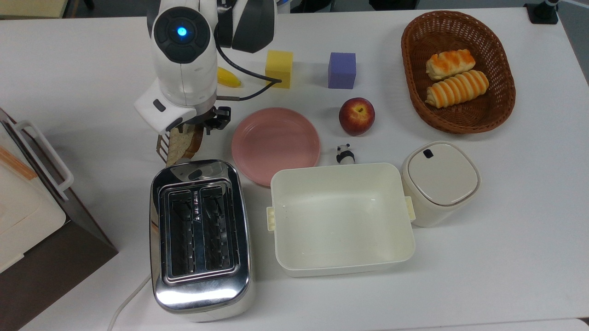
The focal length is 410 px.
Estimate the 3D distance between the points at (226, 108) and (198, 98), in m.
0.15
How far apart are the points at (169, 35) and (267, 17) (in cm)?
14.9
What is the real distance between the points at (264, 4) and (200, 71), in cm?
13.9
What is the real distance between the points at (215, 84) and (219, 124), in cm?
17.5
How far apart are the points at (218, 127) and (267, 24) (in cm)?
27.3
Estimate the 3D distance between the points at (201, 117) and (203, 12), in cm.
19.2
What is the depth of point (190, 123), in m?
0.72
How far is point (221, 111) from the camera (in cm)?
76.2
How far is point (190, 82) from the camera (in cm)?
55.0
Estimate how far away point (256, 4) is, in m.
0.58
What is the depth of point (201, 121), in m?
0.72
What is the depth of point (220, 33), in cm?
58.8
